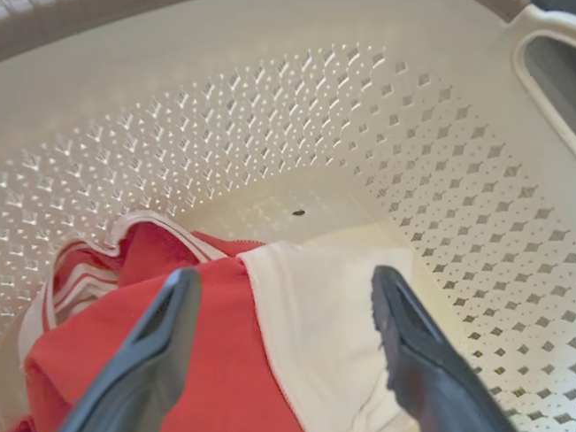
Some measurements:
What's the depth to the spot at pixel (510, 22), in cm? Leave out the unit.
17.1
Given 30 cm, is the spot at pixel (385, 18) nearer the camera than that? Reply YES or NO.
YES
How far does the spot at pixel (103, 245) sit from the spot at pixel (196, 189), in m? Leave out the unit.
0.054
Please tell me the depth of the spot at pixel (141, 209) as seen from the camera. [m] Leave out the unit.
0.214
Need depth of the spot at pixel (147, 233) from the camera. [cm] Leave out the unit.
20.8
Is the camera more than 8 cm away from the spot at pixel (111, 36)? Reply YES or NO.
YES
